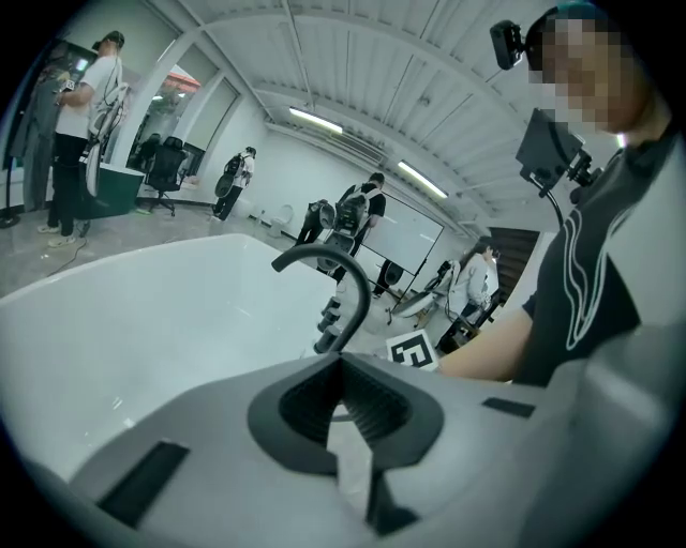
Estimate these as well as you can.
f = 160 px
Locate the faucet with one point. Don't guess: give "can't see it" if it isn't shown. -> (362, 292)
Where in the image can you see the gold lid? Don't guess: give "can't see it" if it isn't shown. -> can't see it
